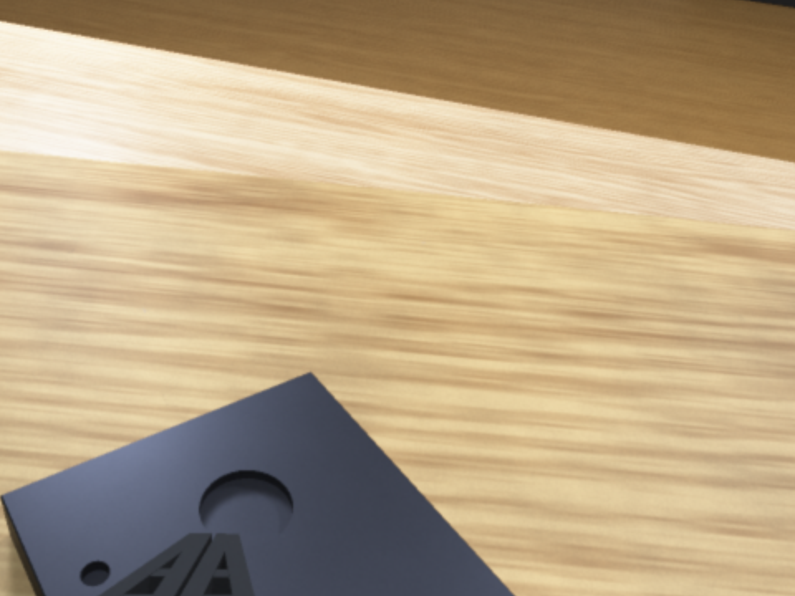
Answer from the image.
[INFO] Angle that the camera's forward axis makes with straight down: 53 degrees
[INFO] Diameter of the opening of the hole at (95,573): 0.7 centimeters
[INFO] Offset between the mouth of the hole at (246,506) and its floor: 0.3 centimeters
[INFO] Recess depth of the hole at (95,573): 0.4 centimeters
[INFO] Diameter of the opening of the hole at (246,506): 2.4 centimeters
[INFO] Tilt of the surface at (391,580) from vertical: 90 degrees
